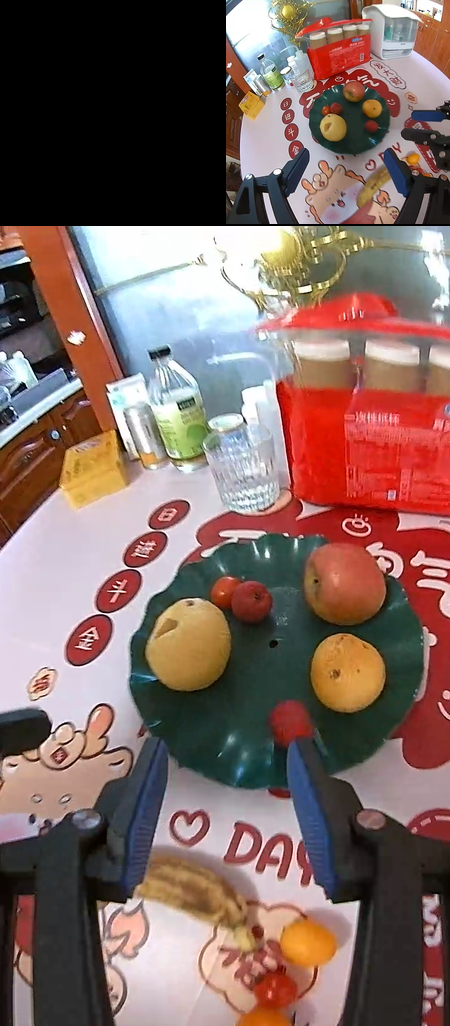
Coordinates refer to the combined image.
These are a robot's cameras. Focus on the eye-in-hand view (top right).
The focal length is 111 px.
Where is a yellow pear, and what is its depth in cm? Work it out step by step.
Position in the image: (333, 127)
Edges: (319, 127), (346, 127)
Size in pixels = 346 - 319 = 27 px
Physical size ≈ 6.9 cm
Depth = focal length * physical size / size in pixels = 111 * 6.9 / 27 = 28.4 cm
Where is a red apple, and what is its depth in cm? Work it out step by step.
Position in the image: (354, 91)
Edges: (342, 91), (365, 91)
Size in pixels = 365 - 342 = 23 px
Physical size ≈ 6.8 cm
Depth = focal length * physical size / size in pixels = 111 * 6.8 / 23 = 32.8 cm
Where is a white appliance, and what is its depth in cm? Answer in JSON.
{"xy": [396, 34], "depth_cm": 36.8}
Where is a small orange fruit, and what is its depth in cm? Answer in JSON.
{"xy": [413, 158], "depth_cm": 23.6}
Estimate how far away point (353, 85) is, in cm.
31.8
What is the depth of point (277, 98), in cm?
41.9
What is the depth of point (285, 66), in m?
0.430
